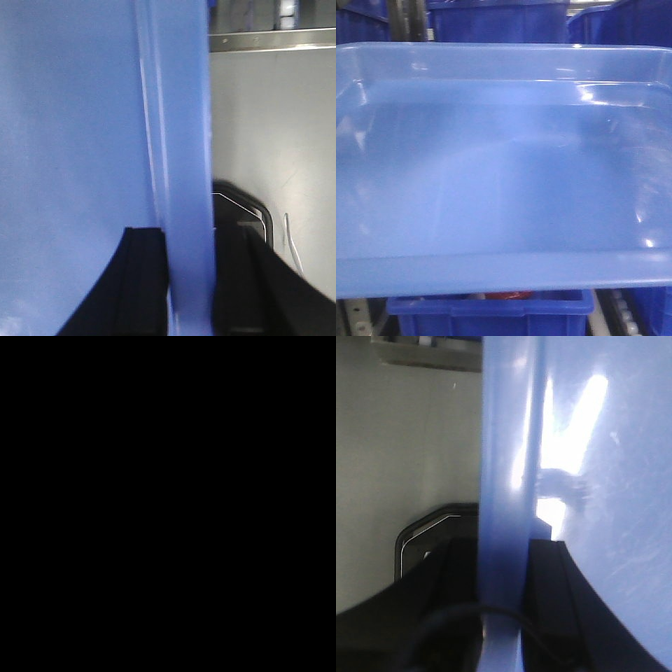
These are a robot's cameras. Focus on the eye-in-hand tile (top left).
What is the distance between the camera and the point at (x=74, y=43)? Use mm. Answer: 159 mm
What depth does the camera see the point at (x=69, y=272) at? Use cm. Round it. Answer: 19 cm
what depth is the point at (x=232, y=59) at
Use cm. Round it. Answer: 111 cm
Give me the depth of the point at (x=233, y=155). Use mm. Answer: 1049 mm
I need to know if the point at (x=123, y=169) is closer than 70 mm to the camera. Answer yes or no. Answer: no
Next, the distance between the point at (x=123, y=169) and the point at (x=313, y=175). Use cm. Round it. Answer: 88 cm
